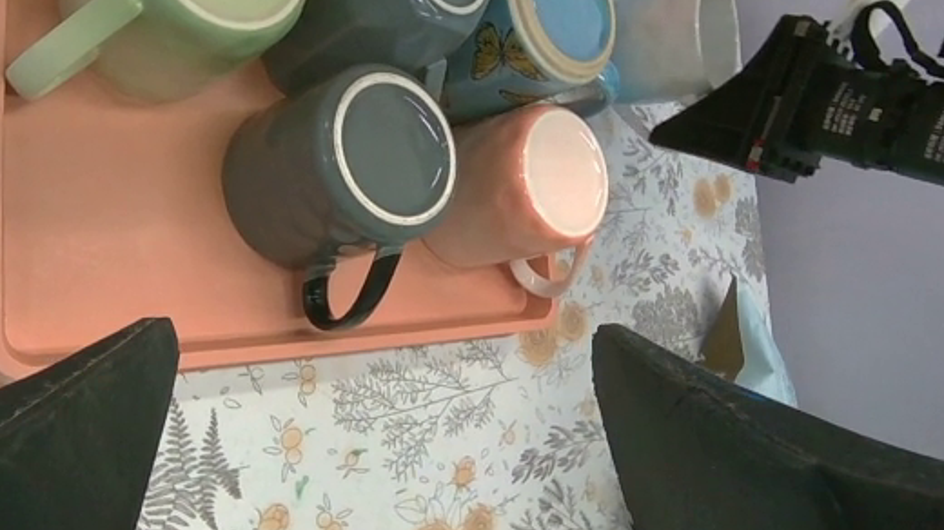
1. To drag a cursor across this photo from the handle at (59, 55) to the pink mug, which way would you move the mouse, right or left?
Right.
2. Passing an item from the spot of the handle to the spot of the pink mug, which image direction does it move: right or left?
Right.
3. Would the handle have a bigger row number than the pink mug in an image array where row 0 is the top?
No.
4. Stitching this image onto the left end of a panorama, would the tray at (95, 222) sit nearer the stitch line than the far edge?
No.
